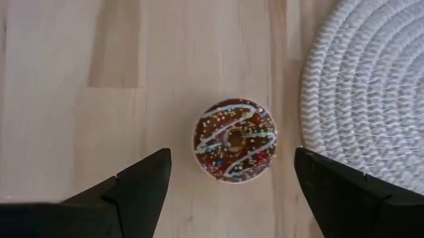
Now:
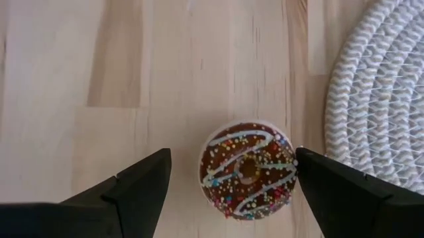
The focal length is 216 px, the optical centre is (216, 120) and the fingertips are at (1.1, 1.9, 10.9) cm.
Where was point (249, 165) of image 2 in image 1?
[236, 136]
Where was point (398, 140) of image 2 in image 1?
[358, 114]
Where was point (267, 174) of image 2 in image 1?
[252, 141]
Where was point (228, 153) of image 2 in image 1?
[218, 124]
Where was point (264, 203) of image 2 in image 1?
[249, 166]
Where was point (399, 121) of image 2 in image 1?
[359, 99]
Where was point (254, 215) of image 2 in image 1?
[240, 176]
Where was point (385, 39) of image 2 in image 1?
[349, 30]
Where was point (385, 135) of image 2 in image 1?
[348, 110]
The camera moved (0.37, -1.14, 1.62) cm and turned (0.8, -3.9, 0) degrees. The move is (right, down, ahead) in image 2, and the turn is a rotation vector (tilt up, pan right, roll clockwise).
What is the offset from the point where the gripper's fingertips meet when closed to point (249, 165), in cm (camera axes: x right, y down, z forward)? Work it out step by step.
Same point in image 1: (236, 136)
Lens distortion: small
Without the rotation = (236, 136) rotated by (-0.8, 3.9, 0) degrees = (251, 139)
Shift in y = 139 - 165 = -26 px
Pixels from centre = 139 - 120 = 19 px
Depth = (focal length * move down - pixels from centre * move ahead) / shift = (216 * (-1.14) - 19 * 1.62) / (-26) = (-246.24 - 30.78) / (-26) = -277.02 / (-26) = 10.7 cm
Right of the camera = (x - centre x) * depth / focal length = (249 - 216) * 10.7 / 216 = 1.6 cm
Down from the camera = (y - centre y) * depth / focal length = (165 - 120) * 10.7 / 216 = 2.2 cm
From the fingertips = (right, down, depth) - fingertips = (1.6, 2.2, 10.7) - (1.1, 1.9, 10.9) = (0.5, 0.3, -0.2) cm
Between the fingers? yes
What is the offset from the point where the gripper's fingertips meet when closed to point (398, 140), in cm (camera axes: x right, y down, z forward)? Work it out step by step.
Same point in image 1: (358, 114)
Lens distortion: small
Without the rotation = (358, 114) rotated by (-0.8, 3.9, 0) degrees = (380, 117)
Shift in y = 117 - 140 = -23 px
Pixels from centre = 117 - 120 = -3 px
Depth = (focal length * move down - pixels from centre * move ahead) / shift = (216 * (-1.14) - (-3) * 1.62) / (-23) = (-246.24 - (-4.86)) / (-23) = -241.38 / (-23) = 10.5 cm
Right of the camera ≈ 9.0 cm
Down from the camera ≈ 1.0 cm
From the fingertips = (right, down, depth) - fingertips = (9.0, 1.0, 10.5) - (1.1, 1.9, 10.9) = (7.9, -0.9, -0.4) cm
Between the fingers? no
